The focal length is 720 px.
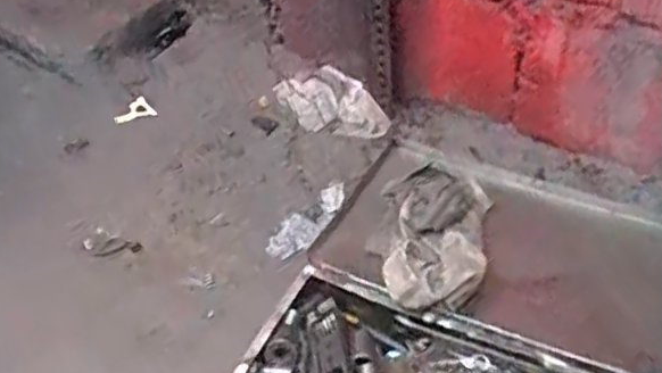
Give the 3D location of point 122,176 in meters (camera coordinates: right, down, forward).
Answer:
(-0.349, -0.016, 1.208)

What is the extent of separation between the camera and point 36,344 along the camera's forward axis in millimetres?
986

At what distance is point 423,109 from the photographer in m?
1.095

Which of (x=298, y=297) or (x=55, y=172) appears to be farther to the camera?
(x=55, y=172)

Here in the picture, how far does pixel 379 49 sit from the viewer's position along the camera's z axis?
108.1 centimetres

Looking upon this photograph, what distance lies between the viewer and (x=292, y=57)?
1.202 meters

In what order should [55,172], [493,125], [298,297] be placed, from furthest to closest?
1. [55,172]
2. [493,125]
3. [298,297]

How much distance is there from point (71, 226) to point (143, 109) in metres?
0.233

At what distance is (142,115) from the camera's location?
1180mm

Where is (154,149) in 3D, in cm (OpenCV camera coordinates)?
(-29.8, -6.2, 121.8)

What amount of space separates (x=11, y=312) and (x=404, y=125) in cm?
63.2

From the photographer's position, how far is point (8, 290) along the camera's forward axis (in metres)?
1.028

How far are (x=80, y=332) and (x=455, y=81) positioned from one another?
0.630 meters

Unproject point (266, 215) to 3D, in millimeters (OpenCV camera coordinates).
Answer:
(-92, 41, 1031)

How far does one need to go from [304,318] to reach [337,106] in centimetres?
40.1

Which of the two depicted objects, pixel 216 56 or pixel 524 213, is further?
pixel 216 56

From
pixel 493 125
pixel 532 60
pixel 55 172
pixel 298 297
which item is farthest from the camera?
pixel 55 172

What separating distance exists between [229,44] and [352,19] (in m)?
0.243

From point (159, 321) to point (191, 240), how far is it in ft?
0.418

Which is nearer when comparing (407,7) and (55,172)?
(407,7)

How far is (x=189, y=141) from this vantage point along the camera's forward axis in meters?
1.160

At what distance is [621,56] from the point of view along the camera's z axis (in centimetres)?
86.1

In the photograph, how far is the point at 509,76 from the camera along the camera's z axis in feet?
3.229
